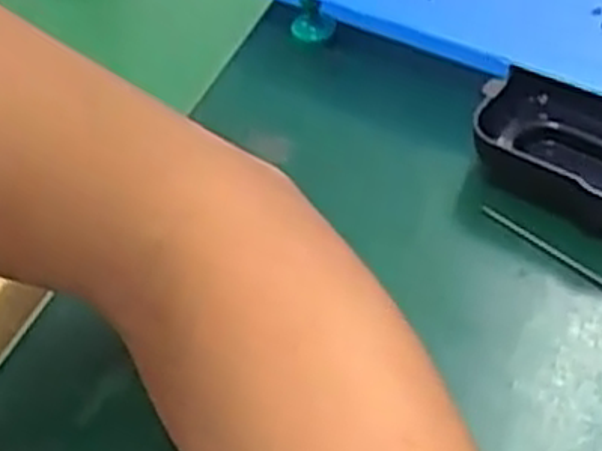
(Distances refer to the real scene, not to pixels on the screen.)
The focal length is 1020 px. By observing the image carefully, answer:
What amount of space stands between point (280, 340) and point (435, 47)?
0.609 feet

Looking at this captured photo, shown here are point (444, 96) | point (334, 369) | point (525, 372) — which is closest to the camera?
point (334, 369)

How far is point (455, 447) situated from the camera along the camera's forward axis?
9.52 inches

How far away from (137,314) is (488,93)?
164 mm

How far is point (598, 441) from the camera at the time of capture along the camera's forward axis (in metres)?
0.302

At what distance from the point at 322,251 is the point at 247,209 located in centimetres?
2.4

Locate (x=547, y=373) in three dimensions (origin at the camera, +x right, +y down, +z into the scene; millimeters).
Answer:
(78, 47, 317)

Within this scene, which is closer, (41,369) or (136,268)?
(136,268)

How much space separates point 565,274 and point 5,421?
0.611ft

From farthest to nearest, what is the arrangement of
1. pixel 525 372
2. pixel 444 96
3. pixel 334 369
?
1. pixel 444 96
2. pixel 525 372
3. pixel 334 369

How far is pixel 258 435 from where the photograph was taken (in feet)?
0.858

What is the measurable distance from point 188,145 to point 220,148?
0.43 inches

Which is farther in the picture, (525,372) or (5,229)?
(525,372)

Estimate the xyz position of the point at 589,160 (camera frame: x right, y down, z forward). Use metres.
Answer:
(0.109, -0.025, 0.378)

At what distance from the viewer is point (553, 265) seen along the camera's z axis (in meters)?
0.350

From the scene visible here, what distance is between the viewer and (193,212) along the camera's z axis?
27.4 centimetres

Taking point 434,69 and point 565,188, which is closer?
point 565,188

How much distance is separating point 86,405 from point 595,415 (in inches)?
6.20

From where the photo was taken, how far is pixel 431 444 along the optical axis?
239 mm

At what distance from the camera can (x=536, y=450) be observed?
0.302 m

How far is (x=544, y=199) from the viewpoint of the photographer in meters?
0.358

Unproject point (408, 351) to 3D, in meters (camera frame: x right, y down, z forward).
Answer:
(0.027, 0.032, 0.259)

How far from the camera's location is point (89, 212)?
267mm
